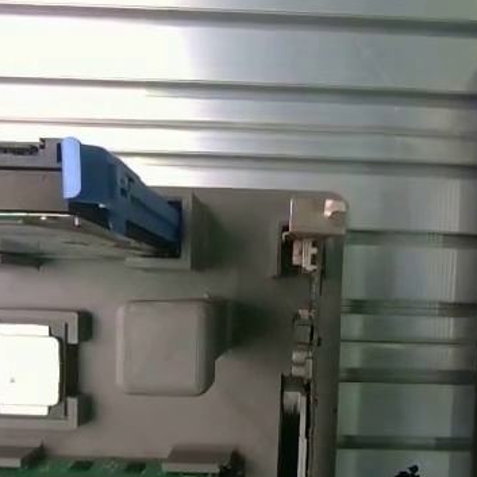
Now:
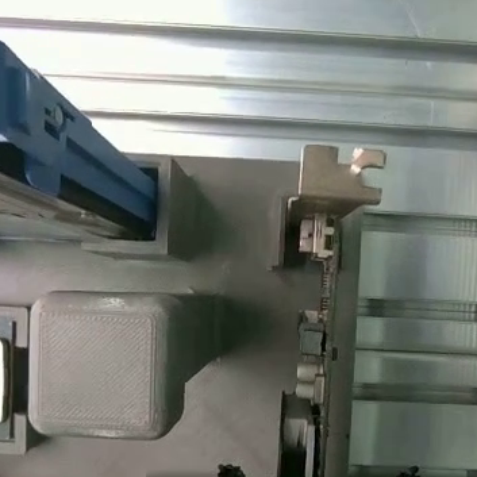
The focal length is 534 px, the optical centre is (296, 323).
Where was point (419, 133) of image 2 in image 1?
[389, 164]
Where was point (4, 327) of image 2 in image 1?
[59, 328]
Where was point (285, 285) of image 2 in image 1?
[282, 290]
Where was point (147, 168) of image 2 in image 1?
[173, 201]
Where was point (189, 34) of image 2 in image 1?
[201, 88]
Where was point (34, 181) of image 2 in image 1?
[113, 228]
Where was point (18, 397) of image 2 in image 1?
[70, 384]
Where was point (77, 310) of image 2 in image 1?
[148, 312]
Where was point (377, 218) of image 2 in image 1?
[356, 234]
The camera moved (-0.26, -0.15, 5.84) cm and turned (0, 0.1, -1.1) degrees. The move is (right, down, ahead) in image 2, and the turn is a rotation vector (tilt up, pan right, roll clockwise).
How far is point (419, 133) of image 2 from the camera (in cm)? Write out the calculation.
Match in image 1: (389, 164)
Lens distortion: small
Corrected for the turn = (389, 164) rotated by (0, -0.1, 1.1) degrees = (391, 166)
Parallax in y = 166 - 133 = 33 px
Pixels from centre = 166 - 323 = -157 px
Depth = (focal length · move down - pixels from centre · move ahead) / parallax = (534 · (-0.15) - (-157) · 5.84) / 33 = (-80.1 - (-916.88)) / 33 = 836.78 / 33 = 25.4 cm
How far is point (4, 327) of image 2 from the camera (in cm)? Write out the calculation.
Match in image 1: (59, 328)
Lens distortion: small
Corrected for the turn = (59, 328) rotated by (0, -0.1, 1.1) degrees = (58, 323)
Parallax in x = 58 - 4 = 54 px
Pixels from centre = 58 - 296 = -238 px
Depth = (focal length · move right - pixels from centre · move ahead) / parallax = (534 · (-0.26) - (-238) · 5.84) / 54 = (-138.84 - (-1389.92)) / 54 = 1251.08 / 54 = 23.2 cm
